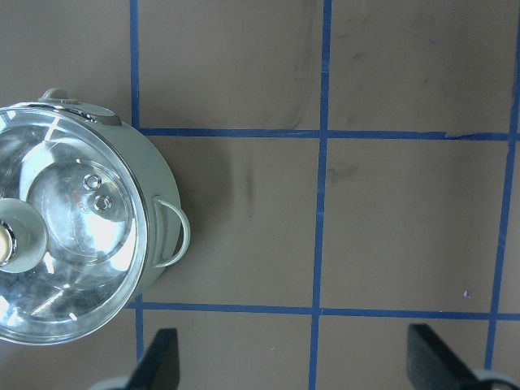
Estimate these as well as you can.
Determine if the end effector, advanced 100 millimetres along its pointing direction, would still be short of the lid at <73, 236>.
yes
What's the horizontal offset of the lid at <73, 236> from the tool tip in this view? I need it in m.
left: 0.238 metres
